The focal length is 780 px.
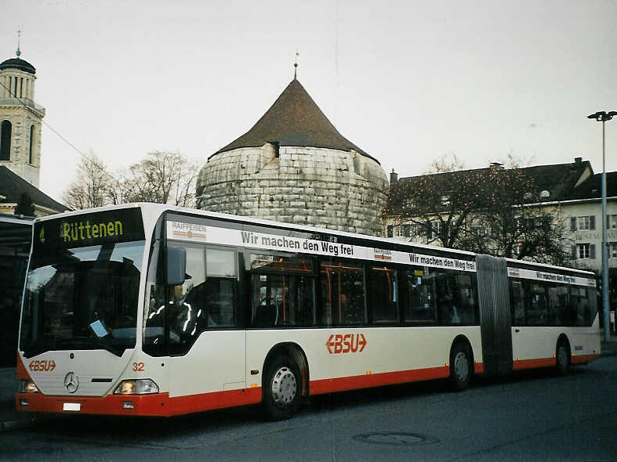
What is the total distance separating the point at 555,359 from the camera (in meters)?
19.5

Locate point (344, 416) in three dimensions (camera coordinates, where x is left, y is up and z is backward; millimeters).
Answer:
(-520, -2688, -11324)

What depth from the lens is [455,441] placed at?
8.92 metres

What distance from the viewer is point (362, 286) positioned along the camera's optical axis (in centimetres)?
1296

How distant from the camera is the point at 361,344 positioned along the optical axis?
1267 centimetres

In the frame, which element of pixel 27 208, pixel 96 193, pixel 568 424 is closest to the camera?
pixel 568 424

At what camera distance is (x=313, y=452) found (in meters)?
8.18

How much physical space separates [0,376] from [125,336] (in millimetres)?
4834

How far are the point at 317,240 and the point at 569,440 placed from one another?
15.6ft

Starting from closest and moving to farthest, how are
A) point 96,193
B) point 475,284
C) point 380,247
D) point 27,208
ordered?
1. point 380,247
2. point 475,284
3. point 27,208
4. point 96,193

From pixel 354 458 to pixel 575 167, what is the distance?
22.9 m

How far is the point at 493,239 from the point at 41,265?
28.5 m

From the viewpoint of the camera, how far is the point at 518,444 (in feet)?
28.6

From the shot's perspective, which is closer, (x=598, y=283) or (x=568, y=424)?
(x=568, y=424)

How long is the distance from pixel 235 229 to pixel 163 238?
4.70ft

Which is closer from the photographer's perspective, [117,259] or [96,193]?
[117,259]

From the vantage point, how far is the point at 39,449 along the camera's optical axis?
28.4ft

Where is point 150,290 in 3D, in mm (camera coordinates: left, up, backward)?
(1816, -688, -8952)

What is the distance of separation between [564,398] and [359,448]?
6784mm

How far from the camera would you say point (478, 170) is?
37469 millimetres

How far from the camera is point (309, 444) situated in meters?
8.68

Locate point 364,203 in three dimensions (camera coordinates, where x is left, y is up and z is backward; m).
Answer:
(-4.17, 2.03, -58.84)

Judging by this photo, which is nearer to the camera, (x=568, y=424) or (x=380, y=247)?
(x=568, y=424)
